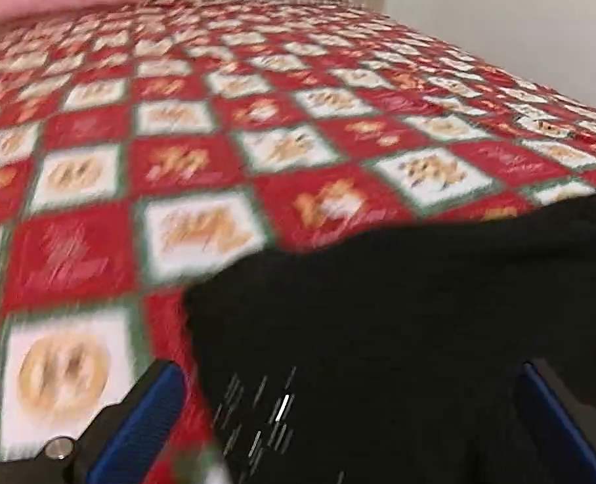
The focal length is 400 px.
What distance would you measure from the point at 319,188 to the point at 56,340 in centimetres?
20.9

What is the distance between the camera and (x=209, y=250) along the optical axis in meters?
0.245

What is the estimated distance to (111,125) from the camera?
361 millimetres

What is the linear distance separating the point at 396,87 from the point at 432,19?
1.781 meters

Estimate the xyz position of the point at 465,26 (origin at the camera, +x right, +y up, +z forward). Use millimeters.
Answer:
(806, 1093, 1676)

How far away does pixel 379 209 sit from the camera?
0.276 m

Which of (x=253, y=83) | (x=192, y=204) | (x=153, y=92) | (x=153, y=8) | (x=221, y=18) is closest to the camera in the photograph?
(x=192, y=204)

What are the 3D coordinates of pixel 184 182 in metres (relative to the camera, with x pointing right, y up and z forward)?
(-0.089, 0.046, 0.300)

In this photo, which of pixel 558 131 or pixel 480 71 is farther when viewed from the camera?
pixel 480 71

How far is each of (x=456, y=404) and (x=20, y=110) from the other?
1.770 feet

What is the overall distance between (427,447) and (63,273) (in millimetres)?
218

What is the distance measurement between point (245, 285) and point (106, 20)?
3.481 ft

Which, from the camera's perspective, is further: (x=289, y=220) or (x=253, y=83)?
(x=253, y=83)

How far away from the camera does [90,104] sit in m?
0.401

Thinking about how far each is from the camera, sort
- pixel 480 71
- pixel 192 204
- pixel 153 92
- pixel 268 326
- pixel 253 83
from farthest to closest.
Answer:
pixel 480 71 > pixel 253 83 > pixel 153 92 > pixel 192 204 > pixel 268 326

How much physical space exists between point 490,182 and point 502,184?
1.0cm

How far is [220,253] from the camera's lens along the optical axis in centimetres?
24.3

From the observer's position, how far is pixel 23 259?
8.63 inches

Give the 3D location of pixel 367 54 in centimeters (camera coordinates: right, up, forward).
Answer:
(12.8, 36.8, 71.5)

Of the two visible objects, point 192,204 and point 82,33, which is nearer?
point 192,204

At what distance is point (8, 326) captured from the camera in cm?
17.9

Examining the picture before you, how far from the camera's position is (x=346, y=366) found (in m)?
0.168

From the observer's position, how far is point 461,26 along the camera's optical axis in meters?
1.700
